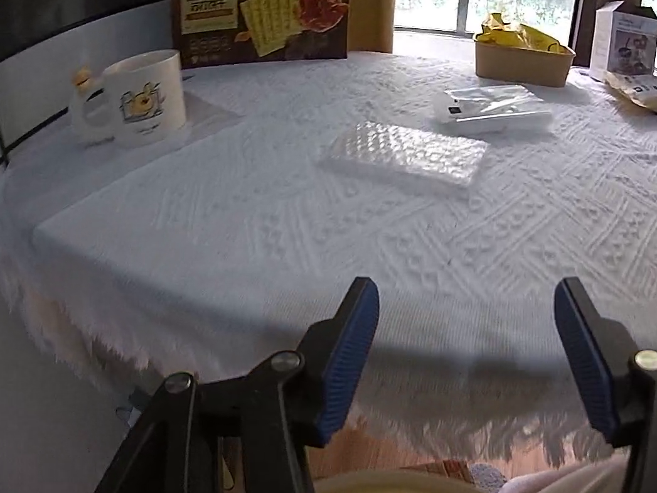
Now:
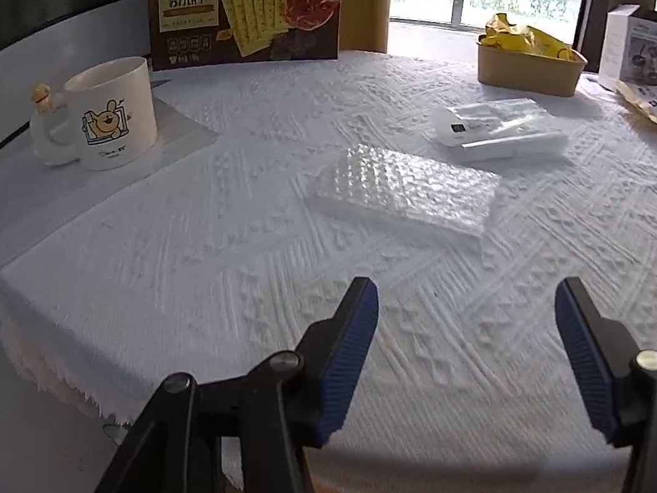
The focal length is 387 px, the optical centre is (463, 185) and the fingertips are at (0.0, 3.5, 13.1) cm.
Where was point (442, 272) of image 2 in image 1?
[434, 212]
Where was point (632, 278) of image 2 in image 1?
[604, 223]
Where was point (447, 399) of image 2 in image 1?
[433, 301]
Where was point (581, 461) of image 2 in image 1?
[549, 358]
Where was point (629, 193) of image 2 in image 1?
[608, 160]
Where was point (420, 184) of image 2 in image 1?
[419, 148]
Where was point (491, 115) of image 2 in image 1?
[483, 96]
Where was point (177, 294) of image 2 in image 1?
[208, 231]
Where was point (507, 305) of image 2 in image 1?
[489, 236]
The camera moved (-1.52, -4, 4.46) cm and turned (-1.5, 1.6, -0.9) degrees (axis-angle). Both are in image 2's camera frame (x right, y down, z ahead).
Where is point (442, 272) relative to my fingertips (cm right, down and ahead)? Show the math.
Match in image 1: (434, 212)
Lens distortion: small
Without the rotation = (434, 212) rotated by (1.5, -1.6, 0.9) degrees = (423, 201)
Disparity in y = 201 − 272 = -71 px
Pixels from centre = 201 − 185 = 16 px
Depth = (focal length × move down − pixels from centre × move ahead) ÷ disparity = (387 × (-4) − 16 × 4.46) ÷ (-71) = (-1548 − 71.36) ÷ (-71) = -1619.36 ÷ (-71) = 22.8 cm
Right of the camera = (x − centre x) × depth ÷ focal length = (442 − 463) × 22.8 ÷ 387 = -1.2 cm
Down from the camera = (y − centre y) × depth ÷ focal length = (272 − 185) × 22.8 ÷ 387 = 5.1 cm
From the fingertips = (right, down, depth) − fingertips = (-1.2, 5.1, 22.8) − (0.0, 3.5, 13.1) = (-1.2, 1.6, 9.7) cm
Between the fingers? no
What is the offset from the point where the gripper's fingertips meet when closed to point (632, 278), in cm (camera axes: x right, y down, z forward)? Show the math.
Match in image 1: (604, 223)
Lens distortion: too large to triangulate
Estimated depth ≈ 23.5 cm
Right of the camera ≈ 11.3 cm
Down from the camera ≈ 6.2 cm
From the fingertips = (right, down, depth) − fingertips = (11.3, 6.2, 23.5) − (0.0, 3.5, 13.1) = (11.3, 2.7, 10.4) cm
Between the fingers? no
